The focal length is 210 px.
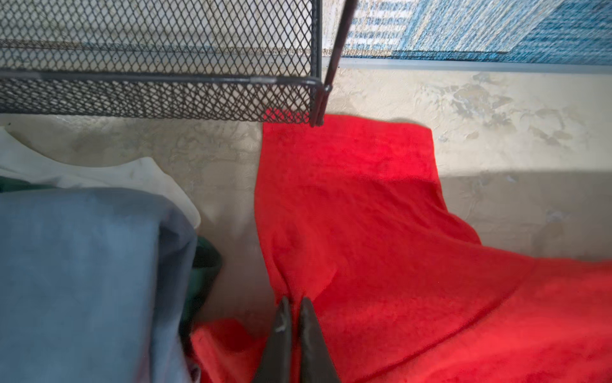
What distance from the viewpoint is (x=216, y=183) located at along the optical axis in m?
0.202

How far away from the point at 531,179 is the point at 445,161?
0.271 feet

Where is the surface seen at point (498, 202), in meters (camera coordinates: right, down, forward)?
(0.191, 0.015, 0.201)

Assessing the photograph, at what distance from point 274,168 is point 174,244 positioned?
107 millimetres

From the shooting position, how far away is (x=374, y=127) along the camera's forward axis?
210 mm

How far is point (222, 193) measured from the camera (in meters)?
0.201

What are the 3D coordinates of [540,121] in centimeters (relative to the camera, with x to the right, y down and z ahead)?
(25.0, -6.1, 21.9)

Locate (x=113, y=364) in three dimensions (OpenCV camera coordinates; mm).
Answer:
(-77, 70, 90)

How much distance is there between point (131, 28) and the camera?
222 millimetres

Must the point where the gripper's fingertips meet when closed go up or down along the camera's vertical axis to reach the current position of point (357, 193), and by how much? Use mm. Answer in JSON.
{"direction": "up", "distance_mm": 44}

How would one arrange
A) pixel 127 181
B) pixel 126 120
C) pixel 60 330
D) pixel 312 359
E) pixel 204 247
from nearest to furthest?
pixel 312 359 < pixel 60 330 < pixel 204 247 < pixel 127 181 < pixel 126 120

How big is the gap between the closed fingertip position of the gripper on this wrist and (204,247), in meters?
0.102

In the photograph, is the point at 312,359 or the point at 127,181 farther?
the point at 127,181

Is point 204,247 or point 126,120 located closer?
point 204,247

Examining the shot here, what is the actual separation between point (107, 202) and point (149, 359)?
2.83 inches

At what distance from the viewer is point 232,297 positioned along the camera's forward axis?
0.183 m

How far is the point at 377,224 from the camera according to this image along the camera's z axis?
17.8 cm

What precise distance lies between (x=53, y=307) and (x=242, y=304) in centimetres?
11.6

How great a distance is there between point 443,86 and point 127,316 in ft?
1.003

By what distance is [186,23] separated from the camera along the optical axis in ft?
0.716

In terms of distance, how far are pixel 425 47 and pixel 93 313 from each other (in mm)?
336

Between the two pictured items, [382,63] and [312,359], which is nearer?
[312,359]

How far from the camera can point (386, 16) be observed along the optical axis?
0.684 ft

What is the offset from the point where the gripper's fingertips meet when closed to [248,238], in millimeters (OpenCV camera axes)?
(-43, -7, 99)

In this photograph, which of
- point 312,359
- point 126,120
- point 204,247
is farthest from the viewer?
point 126,120

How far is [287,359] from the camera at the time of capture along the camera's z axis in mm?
63

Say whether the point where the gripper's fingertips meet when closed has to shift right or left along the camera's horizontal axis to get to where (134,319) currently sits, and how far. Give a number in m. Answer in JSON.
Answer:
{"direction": "left", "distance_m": 0.069}
